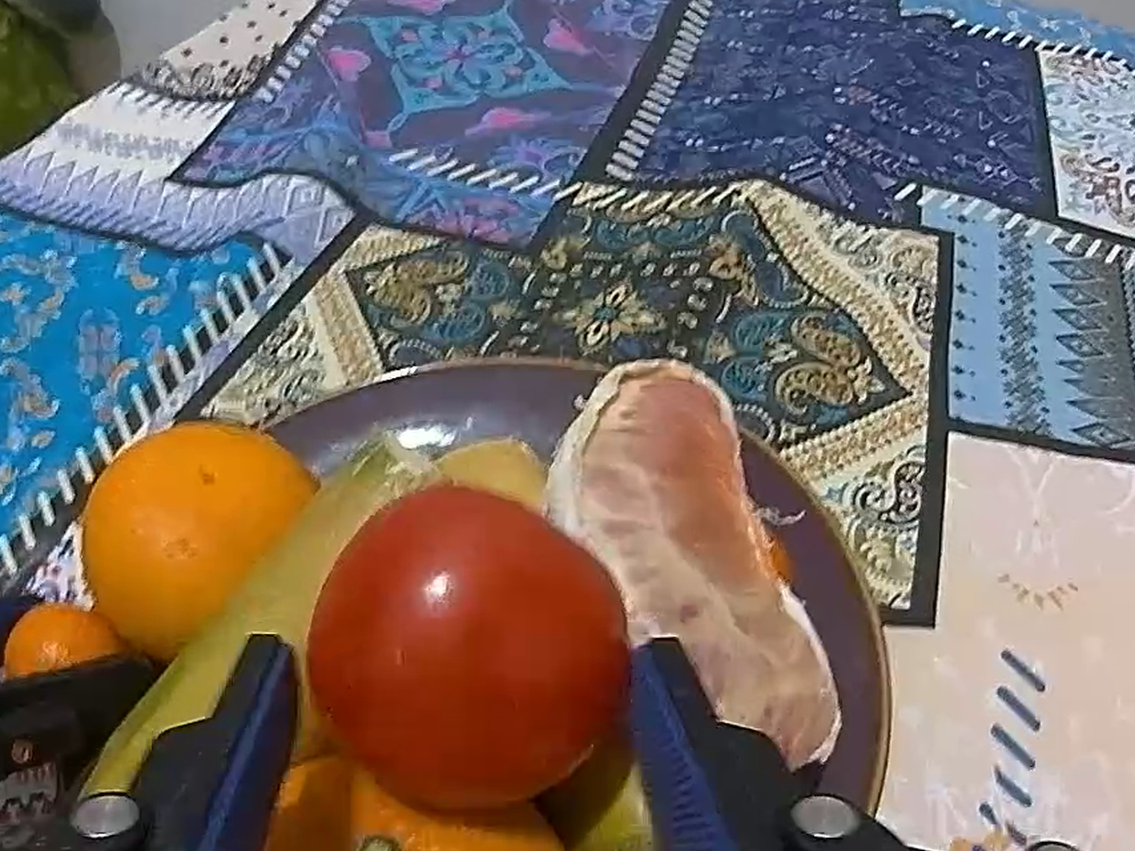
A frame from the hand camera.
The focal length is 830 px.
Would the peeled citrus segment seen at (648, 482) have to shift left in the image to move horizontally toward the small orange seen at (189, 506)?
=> yes
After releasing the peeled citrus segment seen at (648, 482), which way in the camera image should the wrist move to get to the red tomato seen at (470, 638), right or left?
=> left
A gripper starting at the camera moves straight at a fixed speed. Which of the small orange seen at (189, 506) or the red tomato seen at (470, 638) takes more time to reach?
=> the small orange
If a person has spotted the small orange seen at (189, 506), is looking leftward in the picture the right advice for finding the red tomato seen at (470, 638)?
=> no
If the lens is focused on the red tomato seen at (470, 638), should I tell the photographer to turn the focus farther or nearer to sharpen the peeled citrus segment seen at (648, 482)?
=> farther
